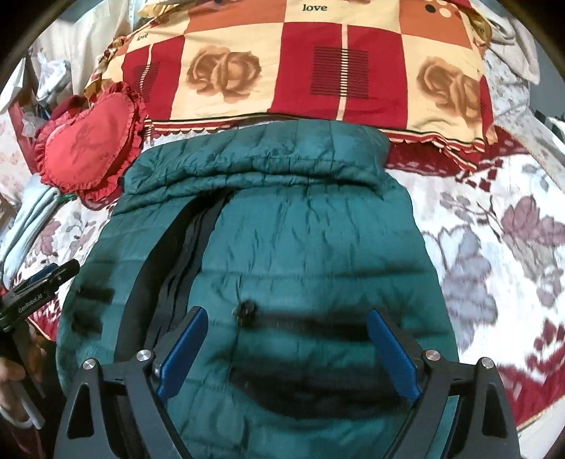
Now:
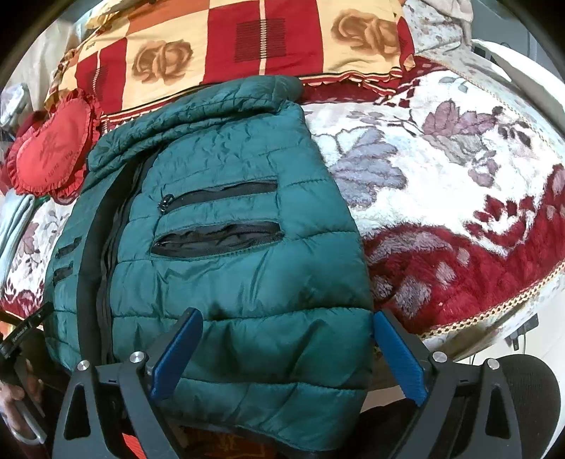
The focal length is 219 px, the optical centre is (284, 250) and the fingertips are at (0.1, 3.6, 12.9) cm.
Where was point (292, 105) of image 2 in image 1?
[398, 186]
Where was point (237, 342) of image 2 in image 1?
out of view
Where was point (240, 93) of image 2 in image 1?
[341, 155]
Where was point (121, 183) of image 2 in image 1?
[170, 242]
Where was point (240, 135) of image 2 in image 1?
[343, 223]
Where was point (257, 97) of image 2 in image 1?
[361, 167]
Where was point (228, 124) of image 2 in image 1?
[317, 190]
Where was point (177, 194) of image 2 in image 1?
[264, 305]
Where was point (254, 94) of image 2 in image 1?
[358, 161]
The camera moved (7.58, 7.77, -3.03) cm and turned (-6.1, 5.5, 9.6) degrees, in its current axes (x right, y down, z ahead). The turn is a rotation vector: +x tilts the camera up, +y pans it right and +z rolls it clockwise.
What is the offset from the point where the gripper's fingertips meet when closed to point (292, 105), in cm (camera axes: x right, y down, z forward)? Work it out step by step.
In image 1: (398, 186)
Lens distortion: too large to triangulate
Estimated depth ≈ 23.1 cm
Right of the camera ≈ 1.0 cm
Down from the camera ≈ -18.3 cm
From the fingertips = (right, down, depth) − fingertips = (1.0, -18.3, 23.1) − (0.1, 3.6, 12.9) = (0.9, -21.9, 10.2) cm
Is that point where the fingertips would close? no
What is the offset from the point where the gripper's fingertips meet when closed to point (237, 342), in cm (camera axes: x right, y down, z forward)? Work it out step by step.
In image 1: out of view, so can't triangulate
Estimated depth ≈ 11.6 cm
Right of the camera ≈ -2.7 cm
Down from the camera ≈ 5.2 cm
From the fingertips = (right, down, depth) − fingertips = (-2.7, 5.2, 11.6) − (0.1, 3.6, 12.9) = (-2.8, 1.6, -1.3) cm
Is that point where the fingertips would close? maybe
